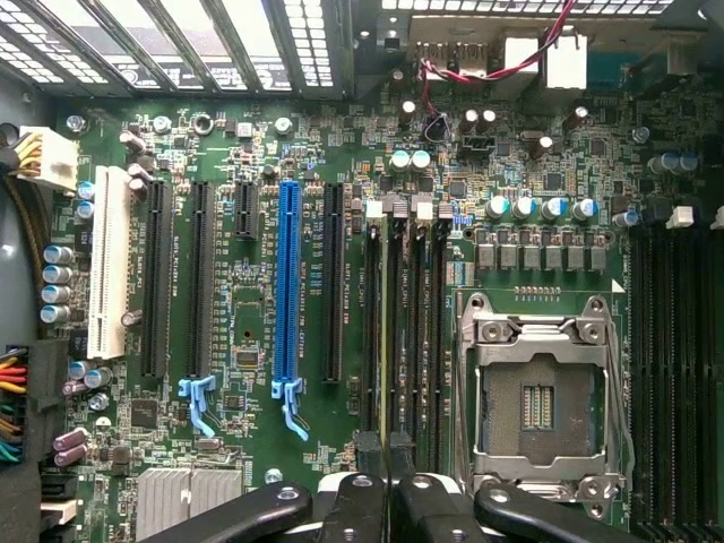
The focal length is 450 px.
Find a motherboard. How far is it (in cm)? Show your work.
Pixel: (295, 277)
Edges: (42, 314), (715, 309)
Size in pixels = √((715 − 42)² + (314 − 309)²) = 673 px
Actual size ≈ 31.2 cm
Distance = focal length × actual size ÷ size in pixels = 450 × 31.2 ÷ 673 = 20.9 cm
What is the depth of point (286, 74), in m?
0.192
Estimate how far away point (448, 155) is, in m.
0.213
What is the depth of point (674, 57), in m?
0.191
